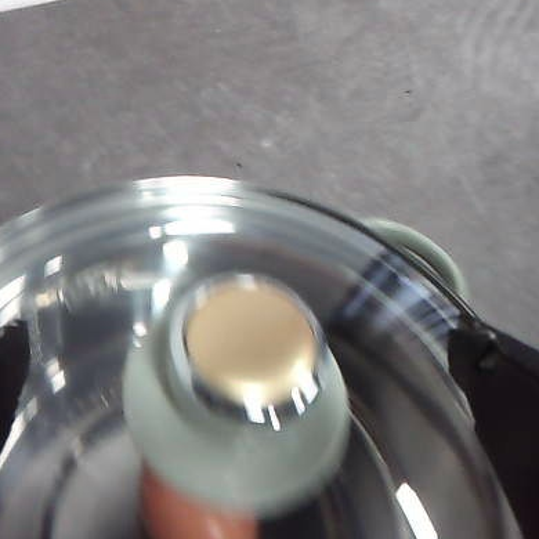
Query: If this image were split down the middle into two tiles, which tile would lack the brown egg near <174, 517>, left or right?
Result: right
Query: Which half of the photo should I crop off to keep the brown egg near <174, 517>, left or right?
Result: right
